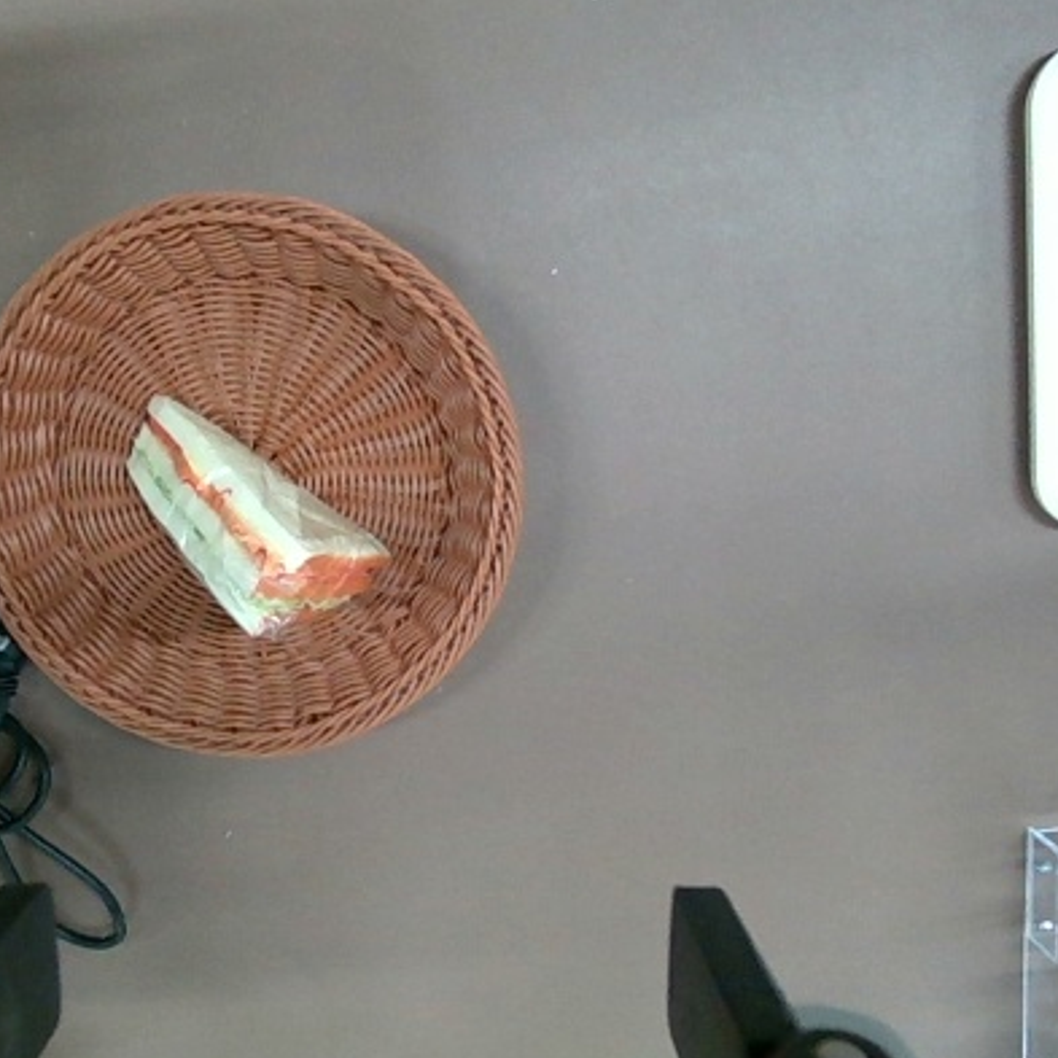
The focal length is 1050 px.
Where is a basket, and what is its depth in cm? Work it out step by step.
Pixel: (265, 310)
Endpoints: (239, 195), (239, 752)
Size in pixels = 752 - 195 = 557 px
True size ≈ 29.0 cm
Depth = focal length * true size / size in pixels = 1050 * 29.0 / 557 = 54.7 cm
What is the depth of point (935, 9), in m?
0.553
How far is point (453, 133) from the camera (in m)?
0.559
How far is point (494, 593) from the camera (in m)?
0.553
